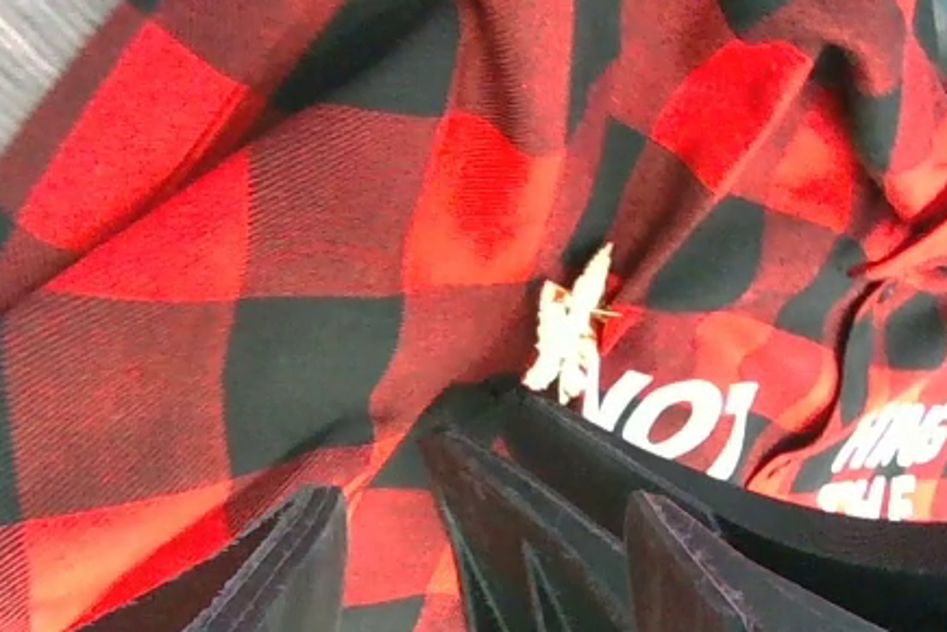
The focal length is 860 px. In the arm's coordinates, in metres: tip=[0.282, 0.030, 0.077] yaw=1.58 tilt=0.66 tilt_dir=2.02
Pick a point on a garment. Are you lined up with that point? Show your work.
Garment: at (262, 247)
Spot straight below the gripper: (342, 361)
Gap right in the image: about -0.015 m
Gap up in the image: about 0.033 m
Image right, in the arm's axes = (cos(yaw), sin(yaw)) = (cos(1.58), sin(1.58)) = (-0.009, 1.000)
Image up, in the arm's axes = (-sin(yaw), cos(yaw)) = (-1.000, -0.009)
Move = gap right * image right + gap up * image up = -0.015 * (-0.009, 1.000) + 0.033 * (-1.000, -0.009) = (-0.033, -0.015) m
Goal = tip + move = (0.282, 0.030) + (-0.033, -0.015) = (0.249, 0.015) m
Length of the move = sqrt((-0.033)^2 + (-0.015)^2) = 0.036 m
Lined up (within 0.02 m)? 0.036 >= 0.02, so no
